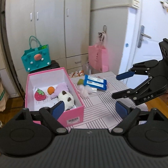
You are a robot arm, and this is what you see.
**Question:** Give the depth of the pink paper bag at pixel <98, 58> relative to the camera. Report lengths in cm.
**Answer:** 101.8 cm

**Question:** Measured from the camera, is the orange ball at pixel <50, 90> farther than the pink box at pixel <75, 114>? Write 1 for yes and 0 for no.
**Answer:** 1

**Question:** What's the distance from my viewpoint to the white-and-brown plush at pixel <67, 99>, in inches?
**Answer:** 15.4 in

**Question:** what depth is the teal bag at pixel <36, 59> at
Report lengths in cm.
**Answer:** 85.9 cm

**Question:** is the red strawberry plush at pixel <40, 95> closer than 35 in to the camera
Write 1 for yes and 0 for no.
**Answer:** 1

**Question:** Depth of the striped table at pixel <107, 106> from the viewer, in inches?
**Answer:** 17.7 in

